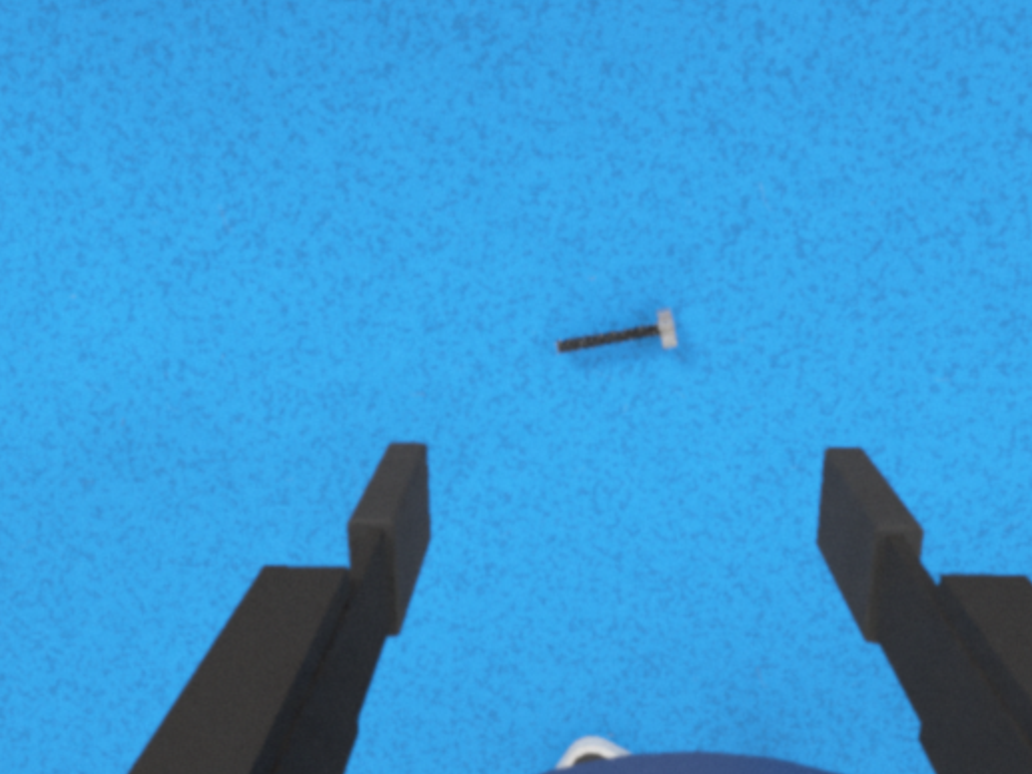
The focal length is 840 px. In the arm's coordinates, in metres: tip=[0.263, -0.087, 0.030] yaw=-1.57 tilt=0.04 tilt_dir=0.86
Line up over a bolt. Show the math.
Bolt: pixel (623, 336)
Where the gripper would land: (616, 340)
Offset right in the image: about 0.002 m
Offset up in the image: about 0.002 m
Image right, in the arm's axes = (cos(yaw), sin(yaw)) = (cos(-1.57), sin(-1.57)) = (0.001, -1.000)
Image up, in the arm's axes = (-sin(yaw), cos(yaw)) = (1.000, 0.001)
Move = offset right * image right + offset up * image up = 0.002 * (0.001, -1.000) + 0.002 * (1.000, 0.001) = (0.002, -0.002) m
New position = tip + move = (0.263, -0.087) + (0.002, -0.002) = (0.265, -0.089) m
Length of the move = sqrt(0.002^2 + (-0.002)^2) = 0.003 m
Already lined up (within 0.02 m)? 0.003 < 0.02, so yes
